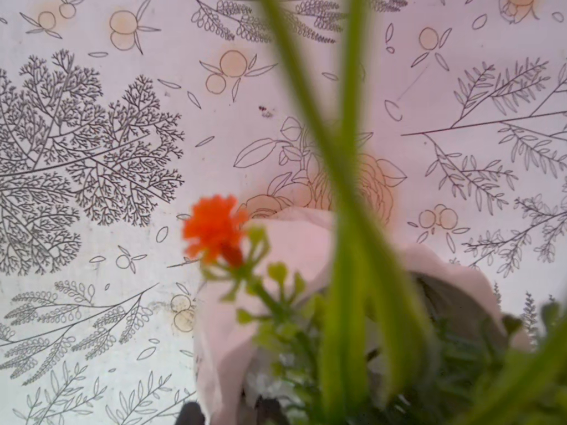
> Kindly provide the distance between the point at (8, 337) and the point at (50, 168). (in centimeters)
7.0
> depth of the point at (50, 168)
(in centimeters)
14.4
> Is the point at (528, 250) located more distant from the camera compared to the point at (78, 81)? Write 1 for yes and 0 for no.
1
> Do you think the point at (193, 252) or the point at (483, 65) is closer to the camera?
point at (193, 252)
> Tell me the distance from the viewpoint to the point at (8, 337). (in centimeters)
14.3
